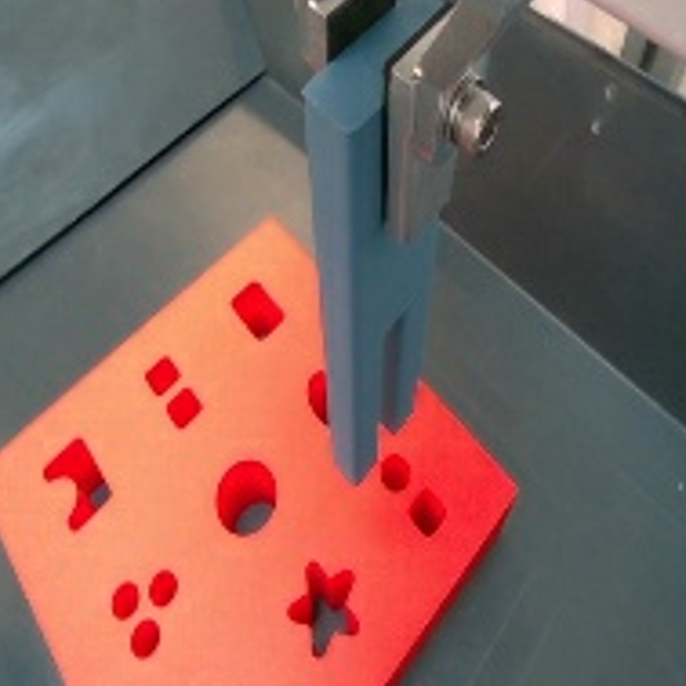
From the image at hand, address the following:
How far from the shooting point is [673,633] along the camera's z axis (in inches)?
13.48

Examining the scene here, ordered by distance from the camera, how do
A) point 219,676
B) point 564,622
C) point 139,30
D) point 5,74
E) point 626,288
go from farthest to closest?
point 139,30
point 5,74
point 626,288
point 564,622
point 219,676

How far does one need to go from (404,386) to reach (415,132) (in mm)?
109

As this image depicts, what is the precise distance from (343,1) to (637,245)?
319 millimetres

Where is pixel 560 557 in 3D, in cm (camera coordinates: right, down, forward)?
(13.9, 10.2, 36.3)

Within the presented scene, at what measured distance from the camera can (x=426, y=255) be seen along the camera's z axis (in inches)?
7.07

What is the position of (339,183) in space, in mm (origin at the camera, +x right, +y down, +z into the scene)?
(-1, -28, 131)

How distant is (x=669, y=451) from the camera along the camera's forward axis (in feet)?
1.285

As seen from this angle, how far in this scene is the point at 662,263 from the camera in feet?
1.202

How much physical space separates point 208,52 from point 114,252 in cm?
17.6

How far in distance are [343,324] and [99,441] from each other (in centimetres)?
23.9

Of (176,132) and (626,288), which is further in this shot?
(176,132)

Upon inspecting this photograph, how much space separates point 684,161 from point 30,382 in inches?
18.13

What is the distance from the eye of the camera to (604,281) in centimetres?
40.1

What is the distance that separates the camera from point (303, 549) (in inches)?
12.53

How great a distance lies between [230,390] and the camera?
362 millimetres

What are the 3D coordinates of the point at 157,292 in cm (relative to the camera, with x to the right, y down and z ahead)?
(-14.9, -3.1, 45.7)

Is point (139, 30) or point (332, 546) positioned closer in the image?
point (332, 546)

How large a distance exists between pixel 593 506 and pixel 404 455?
138 millimetres

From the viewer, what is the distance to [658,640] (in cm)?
34.1

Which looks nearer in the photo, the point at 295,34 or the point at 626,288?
the point at 626,288

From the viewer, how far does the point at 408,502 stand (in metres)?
0.328

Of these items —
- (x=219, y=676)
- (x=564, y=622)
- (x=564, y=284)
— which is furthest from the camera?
(x=564, y=284)
